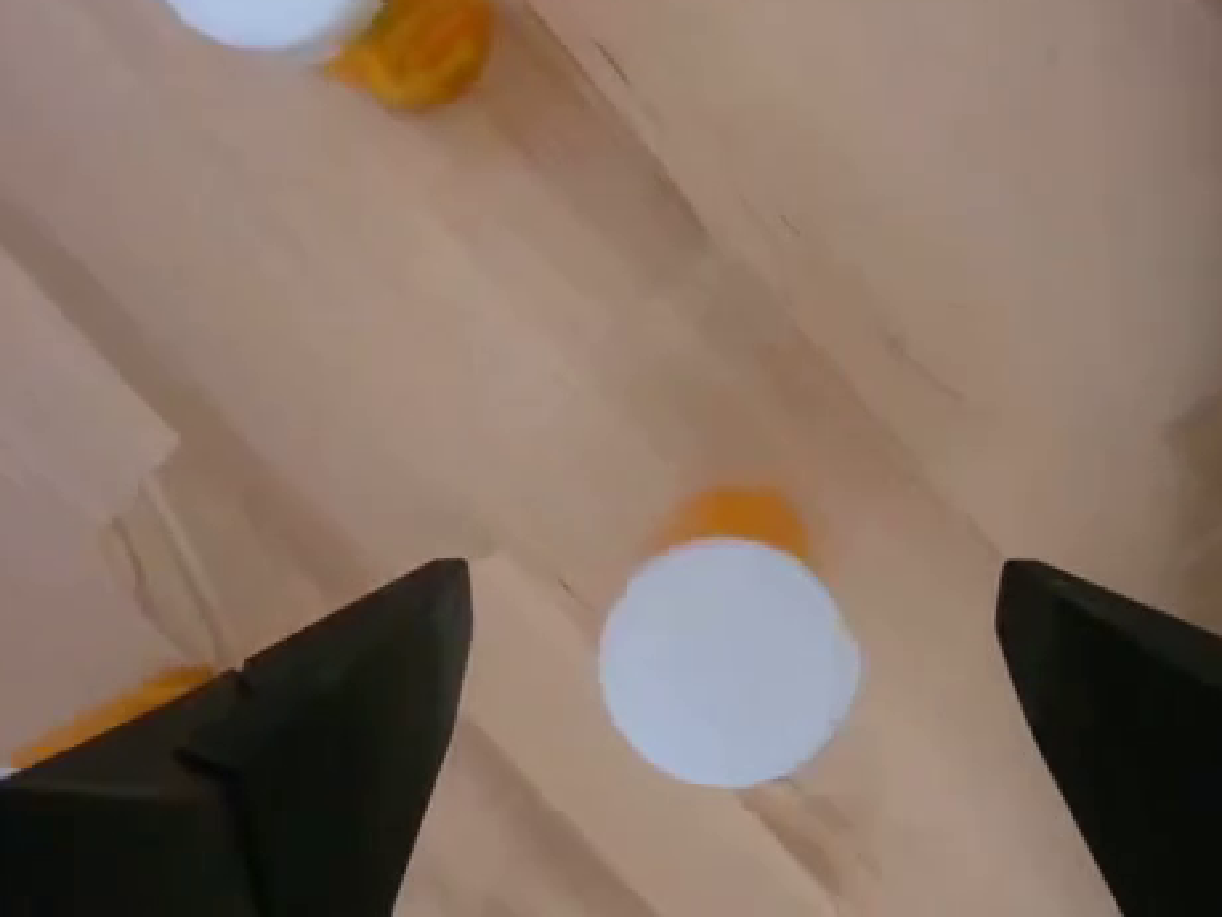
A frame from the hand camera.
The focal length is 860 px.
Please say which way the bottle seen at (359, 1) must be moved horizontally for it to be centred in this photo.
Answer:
Right
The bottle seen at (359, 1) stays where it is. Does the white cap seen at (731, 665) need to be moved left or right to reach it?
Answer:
Left
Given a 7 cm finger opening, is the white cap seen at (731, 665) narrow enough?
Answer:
Yep
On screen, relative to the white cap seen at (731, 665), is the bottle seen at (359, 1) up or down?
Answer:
Up
